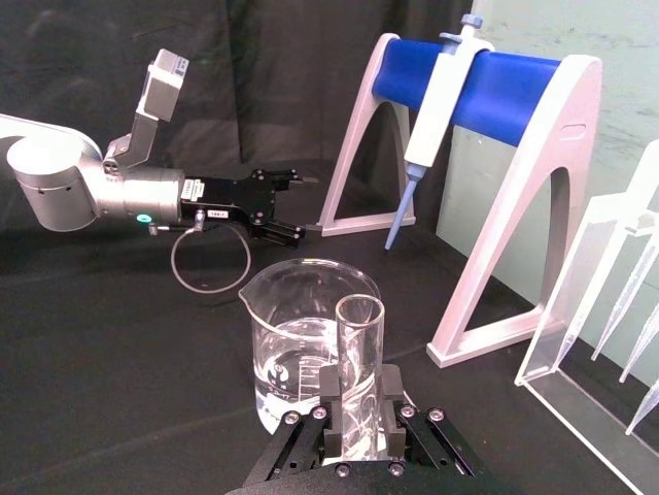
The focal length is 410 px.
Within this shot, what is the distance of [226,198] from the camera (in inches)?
16.80

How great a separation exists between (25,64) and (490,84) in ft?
2.321

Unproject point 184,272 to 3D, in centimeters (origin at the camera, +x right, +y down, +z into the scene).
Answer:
(-17.7, 3.0, 49.8)

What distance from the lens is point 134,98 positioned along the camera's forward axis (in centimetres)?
72.6

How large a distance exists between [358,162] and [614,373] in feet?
2.287

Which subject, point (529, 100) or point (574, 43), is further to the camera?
point (574, 43)

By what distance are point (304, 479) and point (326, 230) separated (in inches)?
20.18

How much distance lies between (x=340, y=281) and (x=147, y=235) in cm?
36.4

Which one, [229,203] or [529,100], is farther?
[229,203]

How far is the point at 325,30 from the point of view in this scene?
0.793 metres

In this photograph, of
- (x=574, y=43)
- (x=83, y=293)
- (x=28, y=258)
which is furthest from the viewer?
(x=574, y=43)

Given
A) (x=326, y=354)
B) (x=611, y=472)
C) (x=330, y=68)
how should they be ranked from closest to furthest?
(x=326, y=354), (x=611, y=472), (x=330, y=68)

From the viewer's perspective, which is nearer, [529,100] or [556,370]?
[529,100]

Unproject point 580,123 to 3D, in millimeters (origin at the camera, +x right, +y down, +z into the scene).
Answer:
(193, -96, 308)

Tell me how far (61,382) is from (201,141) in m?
0.568

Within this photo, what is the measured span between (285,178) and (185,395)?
25.3 cm

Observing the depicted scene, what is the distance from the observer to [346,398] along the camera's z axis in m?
0.142

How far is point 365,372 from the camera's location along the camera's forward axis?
0.139 m

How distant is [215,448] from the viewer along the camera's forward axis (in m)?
0.304

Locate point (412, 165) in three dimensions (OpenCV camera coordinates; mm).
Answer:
(84, -83, 406)

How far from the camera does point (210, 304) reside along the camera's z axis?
17.67 inches

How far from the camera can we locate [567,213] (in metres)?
0.358

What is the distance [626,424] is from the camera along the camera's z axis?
34.0 centimetres
